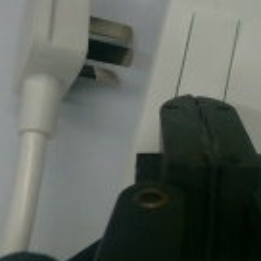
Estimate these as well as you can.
I need to know which is nearer the camera, pixel [175, 119] or pixel [108, 52]. Tell me briefly.
Pixel [175, 119] is closer.
Do you think the rocker switch @ [211, 50] or pixel [258, 158] is closer to the camera? Tell me briefly.
Pixel [258, 158] is closer to the camera.
Give the depth of pixel [210, 196] relative to the camera. Answer in cm. Tell me briefly.
The depth is 7.7 centimetres.
Nearer to camera: pixel [191, 50], or pixel [221, 133]? Tell me briefly.
Pixel [221, 133], I think.
Estimate the real-world distance between pixel [258, 158] and the rocker switch @ [211, 50]. Answer in cm. Tell me briefly.
It comes to 5.5 centimetres.
How far does pixel [20, 89] lie from the point of view of this shot, in cm? Tell me briefly.
I'd estimate 13.0 centimetres.
Checking: how far is pixel [108, 52] from pixel [175, 119], in cm? Tell me briefly.
About 5.1 centimetres apart.
